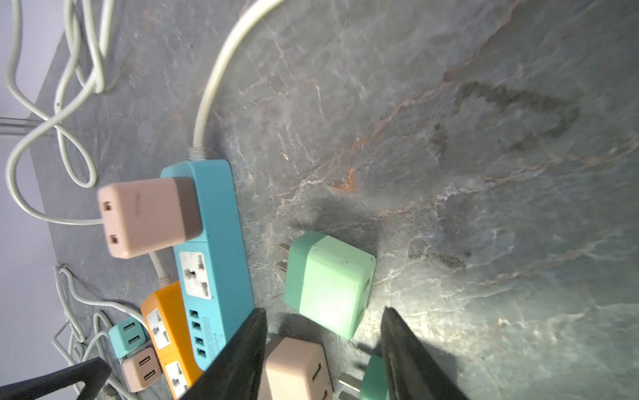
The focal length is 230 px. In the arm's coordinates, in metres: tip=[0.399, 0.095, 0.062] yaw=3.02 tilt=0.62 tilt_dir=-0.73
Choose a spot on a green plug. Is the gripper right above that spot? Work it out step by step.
Green plug: pixel (376, 386)
Where the gripper would land: (344, 292)
Gap right in the picture ≈ 0.017 m
Gap up in the picture ≈ -0.046 m
Picture right, in the arm's axes = (cos(yaw), sin(yaw)) = (cos(3.02), sin(3.02)) = (-0.993, 0.121)
Picture up, in the arm's axes = (-sin(yaw), cos(yaw)) = (-0.121, -0.993)
Move = gap right × picture right + gap up × picture up = 0.017 × (-0.993, 0.121) + (-0.046) × (-0.121, -0.993) = (-0.011, 0.048) m
Goal = tip + move = (0.399, 0.095) + (-0.011, 0.048) = (0.388, 0.143) m
Length of the move = √((-0.011)² + 0.048²) = 0.049 m
Lined up (within 0.02 m)? 0.049 ≥ 0.02, so no
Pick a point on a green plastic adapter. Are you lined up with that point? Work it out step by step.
Green plastic adapter: pixel (329, 268)
Where the gripper would land: (344, 292)
Gap right in the picture ≈ -0.007 m
Gap up in the picture ≈ 0.010 m
Picture right, in the arm's axes = (cos(yaw), sin(yaw)) = (cos(3.02), sin(3.02)) = (-0.993, 0.121)
Picture up, in the arm's axes = (-sin(yaw), cos(yaw)) = (-0.121, -0.993)
Move = gap right × picture right + gap up × picture up = -0.007 × (-0.993, 0.121) + 0.010 × (-0.121, -0.993) = (0.006, -0.011) m
Goal = tip + move = (0.399, 0.095) + (0.006, -0.011) = (0.405, 0.084) m
Length of the move = √(0.006² + (-0.011)²) = 0.013 m
Lined up (within 0.02 m)? 0.013 < 0.02, so yes
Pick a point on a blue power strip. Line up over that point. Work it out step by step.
Blue power strip: pixel (211, 264)
Where the gripper would land: (344, 292)
Gap right in the picture ≈ -0.103 m
Gap up in the picture ≈ -0.007 m (measured in the arm's xy plane; from this camera angle, the point appears above the landing spot)
Picture right, in the arm's axes = (cos(yaw), sin(yaw)) = (cos(3.02), sin(3.02)) = (-0.993, 0.121)
Picture up, in the arm's axes = (-sin(yaw), cos(yaw)) = (-0.121, -0.993)
Move = gap right × picture right + gap up × picture up = -0.103 × (-0.993, 0.121) + (-0.007) × (-0.121, -0.993) = (0.103, -0.006) m
Goal = tip + move = (0.399, 0.095) + (0.103, -0.006) = (0.502, 0.089) m
Length of the move = √(0.103² + (-0.006)²) = 0.103 m
Lined up before the move (within 0.02 m)? 0.103 ≥ 0.02, so no
